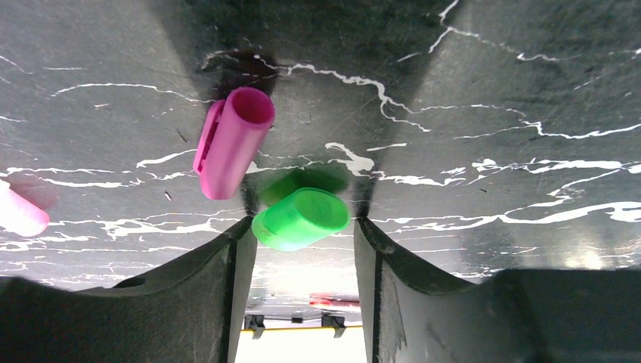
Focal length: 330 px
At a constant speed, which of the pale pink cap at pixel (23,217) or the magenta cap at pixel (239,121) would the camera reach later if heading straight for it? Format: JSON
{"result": "the pale pink cap"}
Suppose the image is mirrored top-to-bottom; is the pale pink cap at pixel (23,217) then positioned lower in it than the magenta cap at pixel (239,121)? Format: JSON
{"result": "no"}
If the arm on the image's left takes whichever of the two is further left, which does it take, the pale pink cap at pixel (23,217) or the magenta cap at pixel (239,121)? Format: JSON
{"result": "the pale pink cap"}
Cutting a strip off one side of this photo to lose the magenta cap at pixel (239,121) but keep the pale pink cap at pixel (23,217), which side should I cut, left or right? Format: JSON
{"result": "right"}
